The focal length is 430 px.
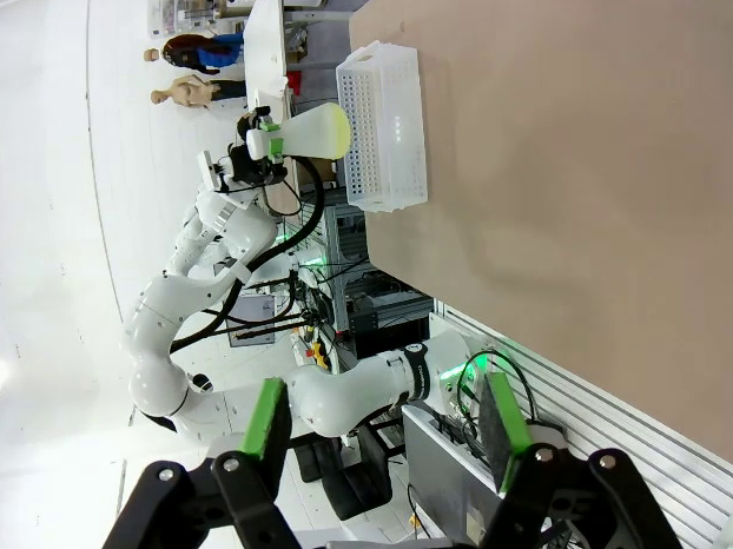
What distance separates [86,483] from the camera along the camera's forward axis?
10.280ft

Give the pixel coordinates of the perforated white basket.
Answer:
[387,125]

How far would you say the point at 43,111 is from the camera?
3.385 meters

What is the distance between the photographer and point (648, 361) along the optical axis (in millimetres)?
357

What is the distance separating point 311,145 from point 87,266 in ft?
14.116

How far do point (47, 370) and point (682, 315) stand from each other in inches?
212.78

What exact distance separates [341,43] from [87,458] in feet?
15.203

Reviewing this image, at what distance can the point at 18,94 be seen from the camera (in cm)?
320.8

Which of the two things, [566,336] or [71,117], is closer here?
[566,336]

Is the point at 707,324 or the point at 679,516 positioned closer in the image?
the point at 707,324

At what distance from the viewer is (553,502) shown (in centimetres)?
9.6

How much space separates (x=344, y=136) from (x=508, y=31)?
1.137ft

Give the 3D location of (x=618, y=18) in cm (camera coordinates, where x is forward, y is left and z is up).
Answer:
(30.9, -24.2, 24.9)

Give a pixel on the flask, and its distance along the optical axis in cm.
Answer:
(308, 132), 69.9 cm

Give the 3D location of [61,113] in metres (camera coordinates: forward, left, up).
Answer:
(3.482, 3.210, 1.724)

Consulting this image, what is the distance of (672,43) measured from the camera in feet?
0.869

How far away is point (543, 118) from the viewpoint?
0.442 meters

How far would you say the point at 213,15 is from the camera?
3731mm

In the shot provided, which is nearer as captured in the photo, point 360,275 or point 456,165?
point 456,165
